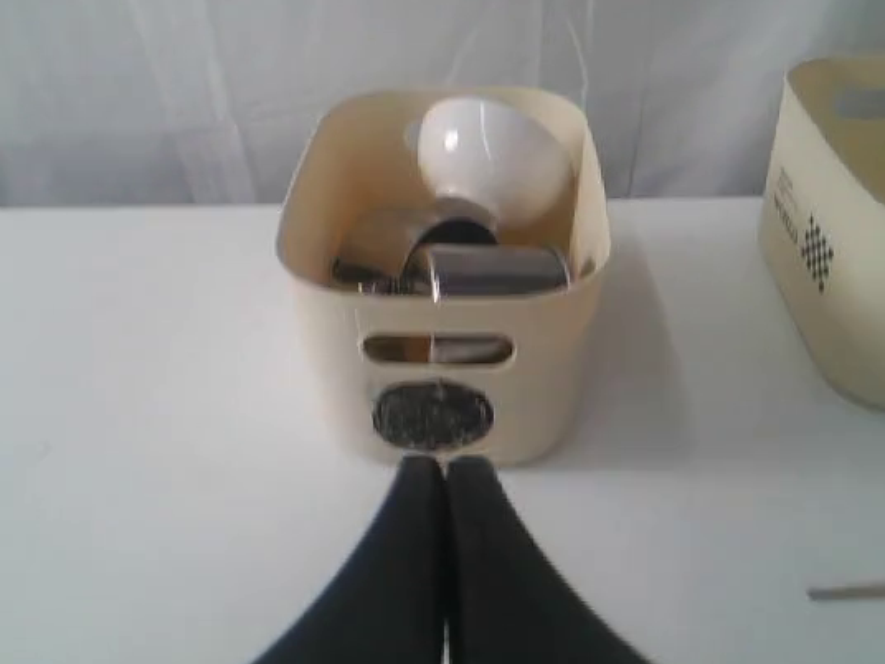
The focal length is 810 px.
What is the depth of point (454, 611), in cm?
9.0
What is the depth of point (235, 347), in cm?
58.0
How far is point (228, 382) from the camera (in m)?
0.552
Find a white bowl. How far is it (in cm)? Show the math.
Location: (489, 154)
Endpoints: (421, 126), (562, 191)
Apparent size = √((562 - 421)² + (191 - 126)²) = 155 px
Actual size ≈ 10.3 cm
Depth = focal length × actual size / apparent size = 810 × 10.3 / 155 = 53.8 cm
